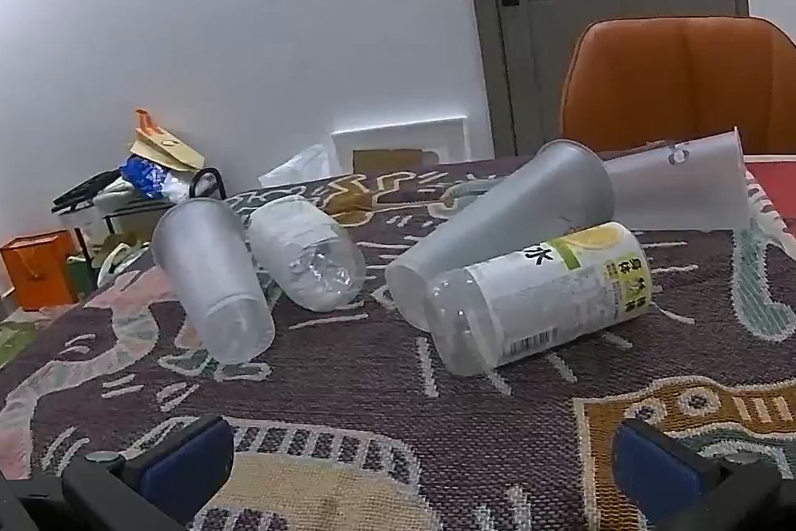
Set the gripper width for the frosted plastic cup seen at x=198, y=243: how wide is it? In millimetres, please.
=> Approx. 60 mm.
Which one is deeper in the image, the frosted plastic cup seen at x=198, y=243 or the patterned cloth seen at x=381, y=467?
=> The frosted plastic cup.
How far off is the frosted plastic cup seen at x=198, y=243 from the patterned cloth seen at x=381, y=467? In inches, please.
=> Approx. 9.5 in.
